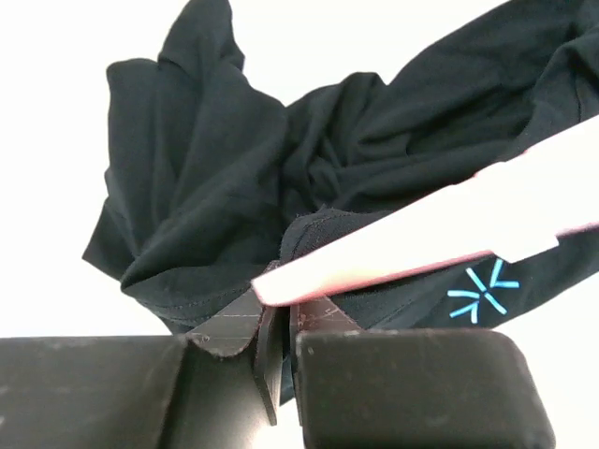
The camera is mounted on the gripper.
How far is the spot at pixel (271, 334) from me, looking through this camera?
Approx. 0.09 m
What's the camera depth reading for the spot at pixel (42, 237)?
Approx. 0.33 m
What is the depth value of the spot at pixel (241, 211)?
Approx. 0.21 m
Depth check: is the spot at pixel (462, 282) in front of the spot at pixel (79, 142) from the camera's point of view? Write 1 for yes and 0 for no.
1
